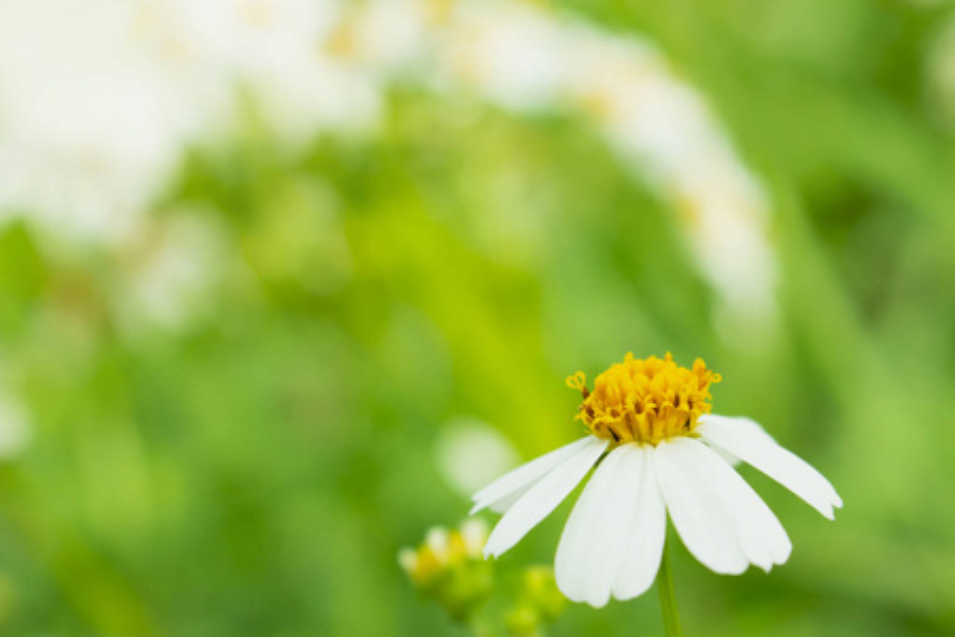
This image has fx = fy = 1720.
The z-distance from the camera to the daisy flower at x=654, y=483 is 14.1 centimetres.
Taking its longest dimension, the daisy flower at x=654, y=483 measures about 2.9 centimetres.
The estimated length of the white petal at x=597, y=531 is 1.2 centimetres.
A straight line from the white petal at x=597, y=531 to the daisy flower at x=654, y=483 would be 1.0 centimetres long.
